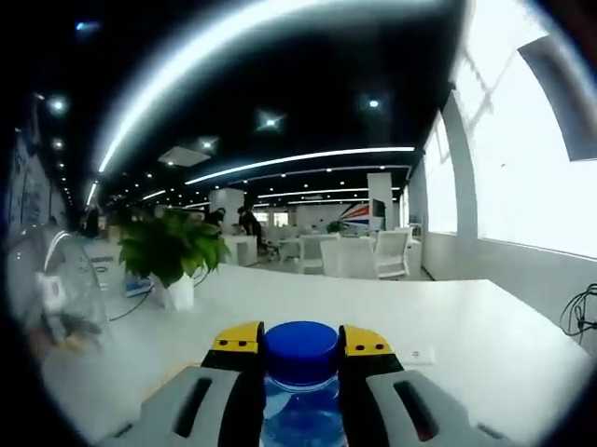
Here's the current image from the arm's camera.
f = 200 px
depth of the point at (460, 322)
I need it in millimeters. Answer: 358 millimeters.
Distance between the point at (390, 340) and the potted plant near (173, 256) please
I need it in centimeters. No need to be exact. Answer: 58 centimeters.
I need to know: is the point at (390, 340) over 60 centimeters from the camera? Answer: No.
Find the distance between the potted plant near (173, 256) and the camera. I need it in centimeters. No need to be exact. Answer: 44 centimeters.
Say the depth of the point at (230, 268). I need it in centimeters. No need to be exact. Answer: 116 centimeters.
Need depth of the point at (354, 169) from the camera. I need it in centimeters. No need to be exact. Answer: 492 centimeters.
